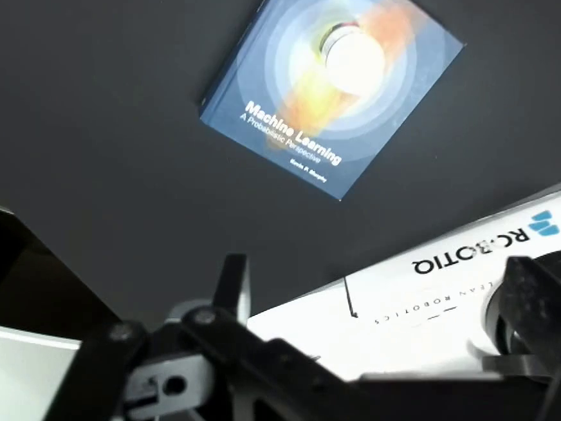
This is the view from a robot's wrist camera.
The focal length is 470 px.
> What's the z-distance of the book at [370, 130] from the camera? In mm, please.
573 millimeters
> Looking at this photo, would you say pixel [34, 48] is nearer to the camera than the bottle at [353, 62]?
no
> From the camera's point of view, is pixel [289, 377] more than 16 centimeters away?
no
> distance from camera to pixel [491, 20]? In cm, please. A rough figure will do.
56 centimeters
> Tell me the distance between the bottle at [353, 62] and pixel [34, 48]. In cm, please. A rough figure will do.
37 centimeters
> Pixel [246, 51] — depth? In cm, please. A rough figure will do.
52 centimeters
